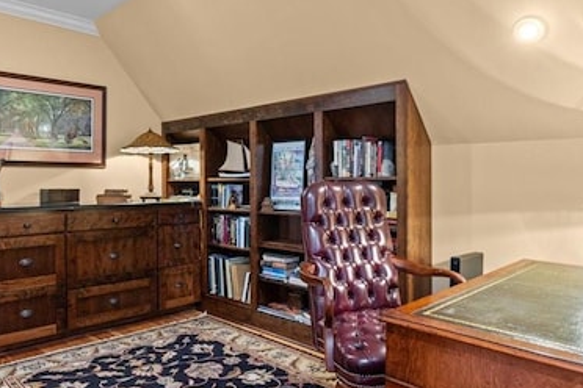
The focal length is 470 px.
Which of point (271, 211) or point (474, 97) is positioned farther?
point (271, 211)

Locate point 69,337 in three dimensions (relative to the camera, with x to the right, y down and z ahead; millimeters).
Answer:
(-1569, 1010, 3273)

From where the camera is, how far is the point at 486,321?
157 centimetres

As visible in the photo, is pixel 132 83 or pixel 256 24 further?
pixel 132 83

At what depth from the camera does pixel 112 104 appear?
158 inches

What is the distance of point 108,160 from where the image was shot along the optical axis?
400 cm

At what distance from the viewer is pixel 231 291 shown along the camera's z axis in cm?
386

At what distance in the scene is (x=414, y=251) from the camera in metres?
2.89

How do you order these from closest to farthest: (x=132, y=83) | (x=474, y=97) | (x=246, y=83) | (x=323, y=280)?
(x=323, y=280)
(x=474, y=97)
(x=246, y=83)
(x=132, y=83)

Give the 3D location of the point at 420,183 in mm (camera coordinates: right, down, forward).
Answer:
(781, -65, 2945)

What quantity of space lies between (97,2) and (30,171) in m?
1.39

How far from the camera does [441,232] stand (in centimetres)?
303

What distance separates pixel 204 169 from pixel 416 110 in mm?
1898

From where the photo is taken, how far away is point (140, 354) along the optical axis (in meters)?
3.00

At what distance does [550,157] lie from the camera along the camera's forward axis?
2.67 meters

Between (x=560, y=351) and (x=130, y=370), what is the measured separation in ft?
7.48

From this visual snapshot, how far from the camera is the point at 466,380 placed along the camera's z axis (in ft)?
4.76

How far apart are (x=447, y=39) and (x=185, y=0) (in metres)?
1.73

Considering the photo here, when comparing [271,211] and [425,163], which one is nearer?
[425,163]

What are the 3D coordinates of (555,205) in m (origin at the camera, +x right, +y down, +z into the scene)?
(1.42, 0.06, 2.66)

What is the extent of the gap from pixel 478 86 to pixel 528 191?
0.69 metres

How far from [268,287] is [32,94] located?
236 cm

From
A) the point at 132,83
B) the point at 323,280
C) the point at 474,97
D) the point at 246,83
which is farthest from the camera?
the point at 132,83
